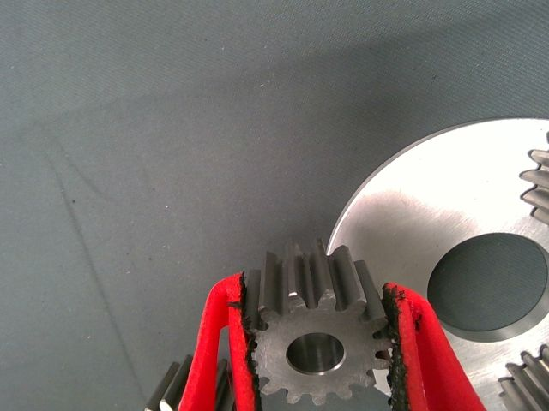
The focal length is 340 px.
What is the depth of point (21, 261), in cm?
17.3
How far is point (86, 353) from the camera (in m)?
0.187
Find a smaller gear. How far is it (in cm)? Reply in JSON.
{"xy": [316, 346], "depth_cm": 8.9}
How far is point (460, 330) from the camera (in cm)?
15.6
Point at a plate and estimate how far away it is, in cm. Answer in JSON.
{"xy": [404, 214], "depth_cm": 13.5}
